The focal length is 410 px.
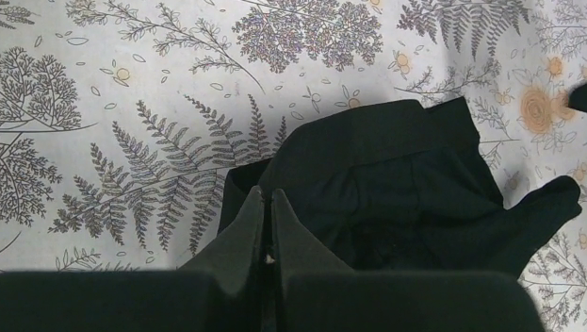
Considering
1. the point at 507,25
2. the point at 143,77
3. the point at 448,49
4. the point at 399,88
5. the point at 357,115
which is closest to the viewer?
the point at 143,77

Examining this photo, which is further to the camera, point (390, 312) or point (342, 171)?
point (342, 171)

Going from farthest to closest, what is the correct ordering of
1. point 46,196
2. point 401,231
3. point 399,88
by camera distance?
point 399,88
point 401,231
point 46,196

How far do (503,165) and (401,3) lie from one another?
0.166m

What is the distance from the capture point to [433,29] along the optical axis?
341 mm

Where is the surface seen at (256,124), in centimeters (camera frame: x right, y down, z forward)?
(-2.5, -2.9, 27.3)

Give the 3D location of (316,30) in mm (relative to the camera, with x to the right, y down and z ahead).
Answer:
(17, -100, 297)

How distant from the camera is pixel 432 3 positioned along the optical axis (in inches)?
13.52

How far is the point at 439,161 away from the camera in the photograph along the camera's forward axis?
31.0 cm

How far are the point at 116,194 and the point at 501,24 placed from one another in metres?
0.360

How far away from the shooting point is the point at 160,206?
0.245 metres

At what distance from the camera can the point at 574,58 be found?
0.411 m

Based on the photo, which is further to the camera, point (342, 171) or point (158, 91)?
point (342, 171)

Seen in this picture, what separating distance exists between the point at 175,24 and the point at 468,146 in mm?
243

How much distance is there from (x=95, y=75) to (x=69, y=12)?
0.041m

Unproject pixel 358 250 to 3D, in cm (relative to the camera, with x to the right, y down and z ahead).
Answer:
(4.4, 5.7, 28.2)

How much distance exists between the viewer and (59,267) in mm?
222

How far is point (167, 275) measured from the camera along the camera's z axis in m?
0.035

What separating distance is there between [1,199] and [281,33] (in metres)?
0.201

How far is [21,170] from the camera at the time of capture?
217mm

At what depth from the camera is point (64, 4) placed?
23.1 cm

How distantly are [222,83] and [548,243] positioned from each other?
1.054ft

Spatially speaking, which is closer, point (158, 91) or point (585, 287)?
point (158, 91)
